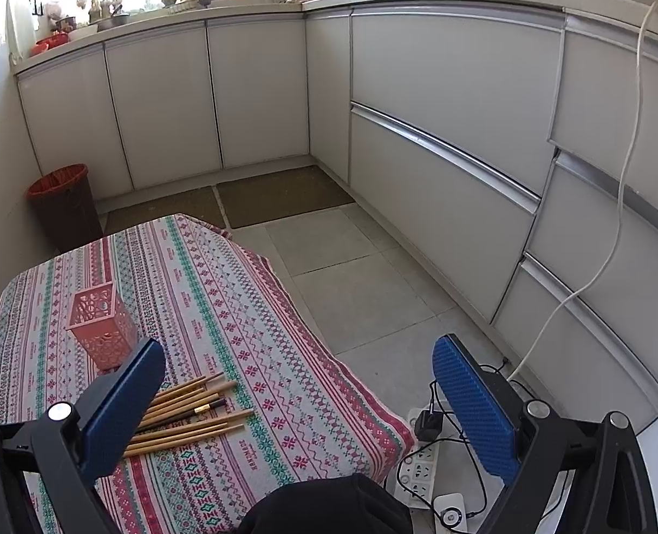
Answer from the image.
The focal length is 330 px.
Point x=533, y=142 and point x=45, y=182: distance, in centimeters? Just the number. 151.9
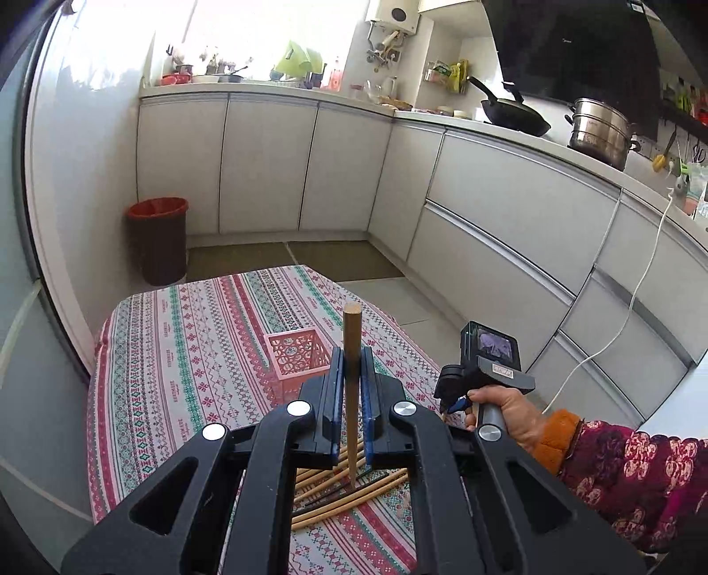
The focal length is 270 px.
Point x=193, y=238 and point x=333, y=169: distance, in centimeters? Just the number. 75.7
